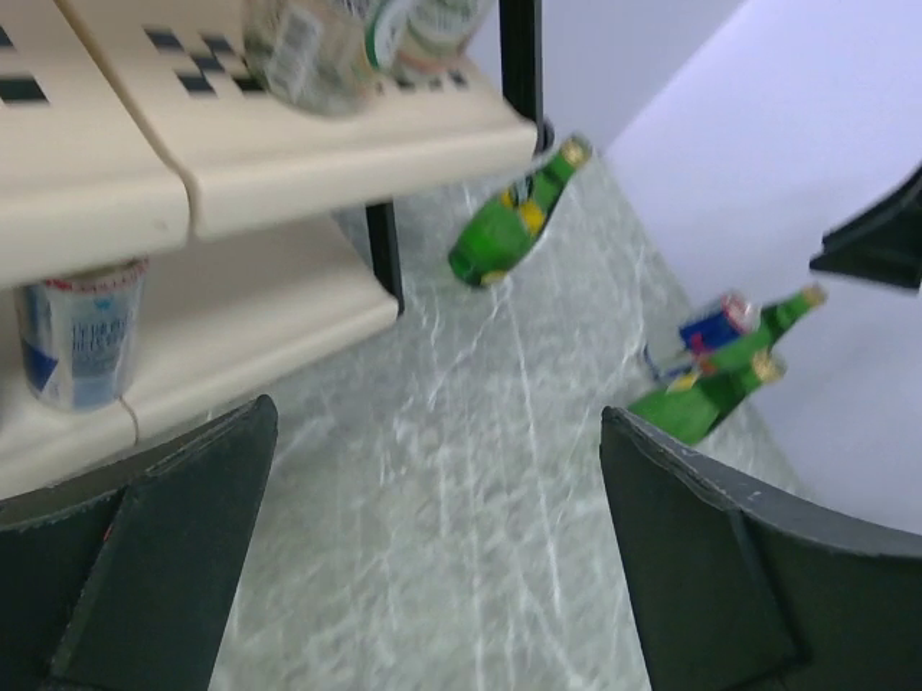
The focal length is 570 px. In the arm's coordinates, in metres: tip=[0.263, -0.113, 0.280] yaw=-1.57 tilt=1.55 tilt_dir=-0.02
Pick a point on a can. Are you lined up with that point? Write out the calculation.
Can: pixel (78, 320)
Where the gripper would land if it went straight down: (217, 616)
Error right in the picture: about -0.111 m
Error up in the picture: about 0.086 m
Picture right, in the arm's axes = (cos(yaw), sin(yaw)) = (cos(-1.57), sin(-1.57)) = (0.001, -1.000)
Picture up, in the arm's axes = (-sin(yaw), cos(yaw)) = (1.000, 0.001)
Move = error right * picture right + error up * picture up = -0.111 * (0.001, -1.000) + 0.086 * (1.000, 0.001) = (0.086, 0.111) m
New position = tip + move = (0.263, -0.113) + (0.086, 0.111) = (0.349, -0.002) m
Distance to move = sqrt(0.086^2 + 0.111^2) = 0.140 m
Lined up (within 0.02 m)? 0.140 >= 0.02, so no
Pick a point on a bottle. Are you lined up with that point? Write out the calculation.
Bottle: pixel (504, 231)
Where the gripper would land if it went straight down: (217, 616)
Error right in the picture: about 0.159 m
Error up in the picture: about 0.349 m
Picture right, in the arm's axes = (cos(yaw), sin(yaw)) = (cos(-1.57), sin(-1.57)) = (0.001, -1.000)
Picture up, in the arm's axes = (-sin(yaw), cos(yaw)) = (1.000, 0.001)
Move = error right * picture right + error up * picture up = 0.159 * (0.001, -1.000) + 0.349 * (1.000, 0.001) = (0.349, -0.159) m
New position = tip + move = (0.263, -0.113) + (0.349, -0.159) = (0.612, -0.272) m
Distance to move = sqrt(0.349^2 + (-0.159)^2) = 0.384 m
Lined up (within 0.02 m)? 0.384 >= 0.02, so no
